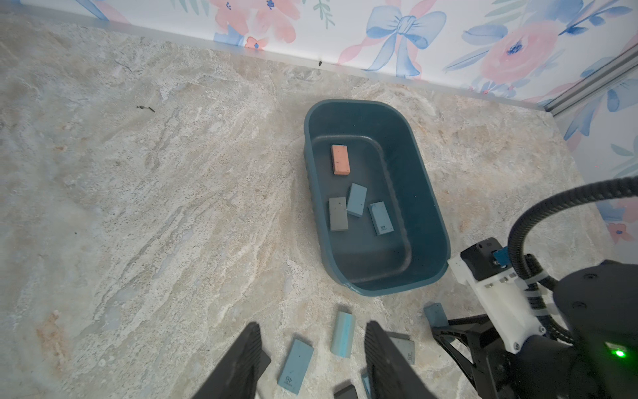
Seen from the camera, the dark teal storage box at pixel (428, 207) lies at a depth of 30.1 cm.
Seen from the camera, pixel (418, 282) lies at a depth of 25.2 cm.
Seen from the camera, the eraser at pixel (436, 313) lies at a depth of 31.3 cm.
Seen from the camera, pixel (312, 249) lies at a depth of 30.1 cm.
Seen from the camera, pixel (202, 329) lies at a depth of 24.3 cm.
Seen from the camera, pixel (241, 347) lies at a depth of 7.7 cm.
